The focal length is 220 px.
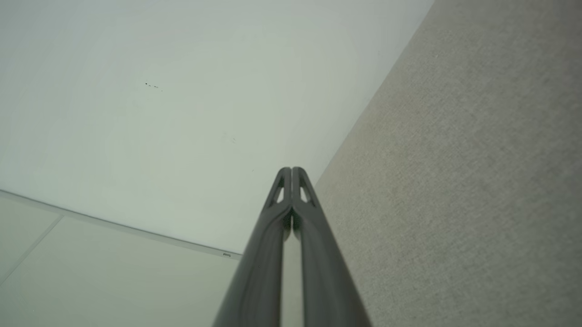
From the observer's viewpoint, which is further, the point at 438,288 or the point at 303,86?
the point at 303,86

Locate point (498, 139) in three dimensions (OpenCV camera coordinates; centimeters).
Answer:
(15.6, -1.6, 16.0)

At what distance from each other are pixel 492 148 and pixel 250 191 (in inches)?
29.59

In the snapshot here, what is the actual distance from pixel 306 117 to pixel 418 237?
484 mm

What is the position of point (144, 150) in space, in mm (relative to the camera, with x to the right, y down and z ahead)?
(-476, -33, 719)

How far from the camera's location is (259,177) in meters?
0.792

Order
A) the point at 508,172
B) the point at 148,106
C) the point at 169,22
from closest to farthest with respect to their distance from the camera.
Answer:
1. the point at 508,172
2. the point at 169,22
3. the point at 148,106

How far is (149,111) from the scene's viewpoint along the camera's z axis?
0.653m

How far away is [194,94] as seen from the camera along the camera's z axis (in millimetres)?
620

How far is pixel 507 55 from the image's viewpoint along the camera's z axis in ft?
0.564

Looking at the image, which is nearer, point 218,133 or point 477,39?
point 477,39

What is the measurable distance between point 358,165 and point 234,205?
26.12 inches

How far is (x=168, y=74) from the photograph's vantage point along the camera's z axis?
0.590 metres

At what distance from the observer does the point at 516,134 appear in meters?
0.149

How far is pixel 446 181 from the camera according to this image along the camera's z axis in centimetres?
19.2

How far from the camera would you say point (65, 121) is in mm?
656

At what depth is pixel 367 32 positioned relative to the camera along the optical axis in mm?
499

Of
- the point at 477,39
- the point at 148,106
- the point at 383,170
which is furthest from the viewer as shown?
the point at 148,106

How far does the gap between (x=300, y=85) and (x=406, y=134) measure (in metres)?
0.377

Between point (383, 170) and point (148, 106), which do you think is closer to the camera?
point (383, 170)

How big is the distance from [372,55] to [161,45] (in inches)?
20.42

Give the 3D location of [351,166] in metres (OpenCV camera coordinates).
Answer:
(0.103, 0.011, 0.374)

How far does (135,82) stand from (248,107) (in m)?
0.324
